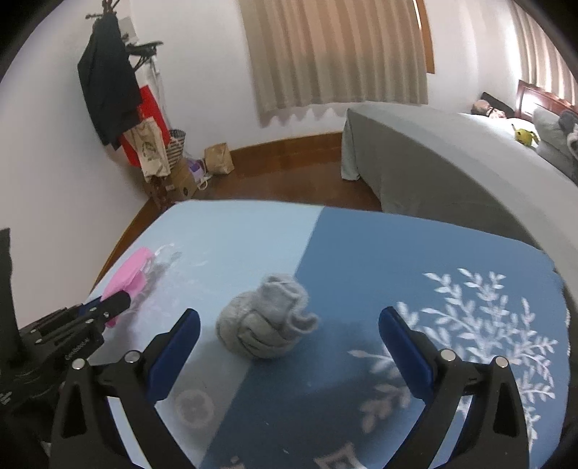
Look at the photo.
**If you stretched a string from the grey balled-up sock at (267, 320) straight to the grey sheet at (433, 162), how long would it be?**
Around 73.3 centimeters.

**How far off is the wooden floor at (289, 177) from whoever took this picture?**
Around 158.2 centimeters.

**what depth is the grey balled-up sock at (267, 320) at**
Around 12.5 centimeters.

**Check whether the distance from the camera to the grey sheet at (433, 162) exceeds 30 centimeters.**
Yes.

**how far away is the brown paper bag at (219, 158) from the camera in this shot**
Around 171.5 centimeters.

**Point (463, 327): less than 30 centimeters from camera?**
Yes.

